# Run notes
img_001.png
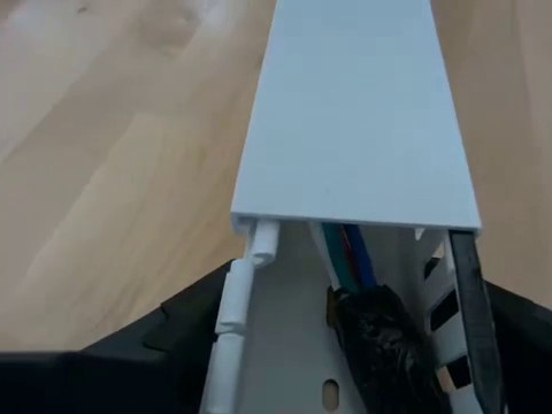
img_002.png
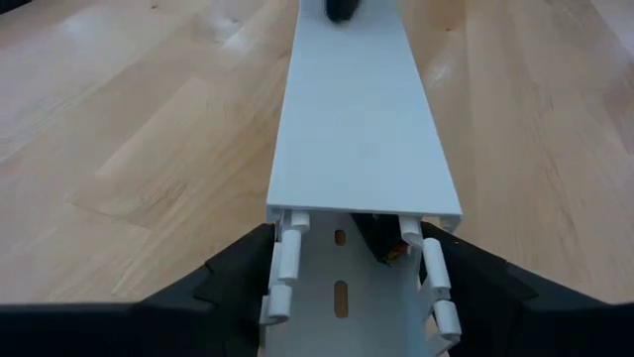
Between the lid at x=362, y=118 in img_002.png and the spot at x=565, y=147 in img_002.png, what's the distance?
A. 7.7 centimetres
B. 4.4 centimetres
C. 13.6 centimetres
C. 13.6 centimetres

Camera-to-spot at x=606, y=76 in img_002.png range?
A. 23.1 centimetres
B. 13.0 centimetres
A. 23.1 centimetres

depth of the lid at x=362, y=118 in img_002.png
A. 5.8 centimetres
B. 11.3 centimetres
B. 11.3 centimetres

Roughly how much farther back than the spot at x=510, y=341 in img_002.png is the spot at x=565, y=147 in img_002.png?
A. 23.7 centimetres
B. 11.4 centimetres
B. 11.4 centimetres

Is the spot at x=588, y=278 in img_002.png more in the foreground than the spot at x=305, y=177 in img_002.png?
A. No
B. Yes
A. No

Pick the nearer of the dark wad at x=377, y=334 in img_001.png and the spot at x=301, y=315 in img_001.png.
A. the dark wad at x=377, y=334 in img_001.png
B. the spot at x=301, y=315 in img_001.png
A. the dark wad at x=377, y=334 in img_001.png

